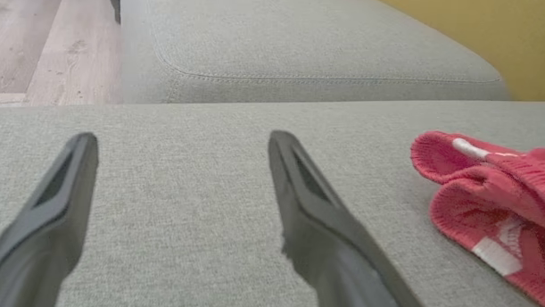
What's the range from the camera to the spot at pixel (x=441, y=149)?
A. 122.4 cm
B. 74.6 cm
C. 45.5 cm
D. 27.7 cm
D
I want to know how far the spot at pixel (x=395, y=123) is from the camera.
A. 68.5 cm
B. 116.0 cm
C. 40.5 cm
C
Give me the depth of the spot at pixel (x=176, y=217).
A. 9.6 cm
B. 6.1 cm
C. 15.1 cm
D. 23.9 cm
D
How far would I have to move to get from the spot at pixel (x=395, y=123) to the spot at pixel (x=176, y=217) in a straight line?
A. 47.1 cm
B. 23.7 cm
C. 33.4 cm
B
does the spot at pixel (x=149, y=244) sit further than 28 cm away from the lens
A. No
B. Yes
A
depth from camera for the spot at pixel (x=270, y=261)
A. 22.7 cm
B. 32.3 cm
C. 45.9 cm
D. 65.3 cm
A
